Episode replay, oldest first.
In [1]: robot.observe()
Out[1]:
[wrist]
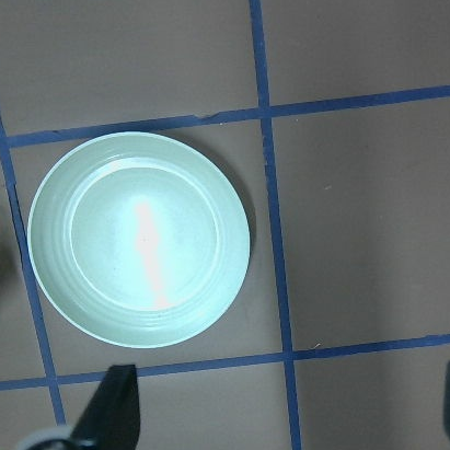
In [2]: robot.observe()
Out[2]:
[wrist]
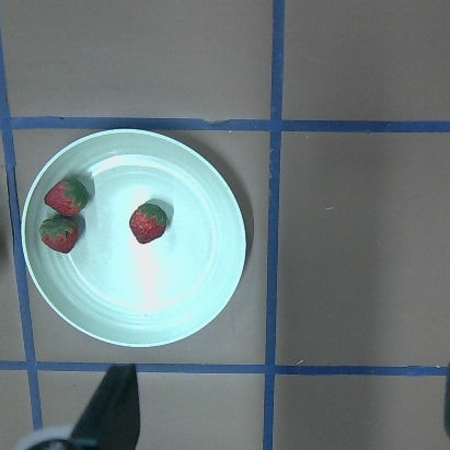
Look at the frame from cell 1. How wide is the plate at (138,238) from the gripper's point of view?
Probably around 19.8 cm.
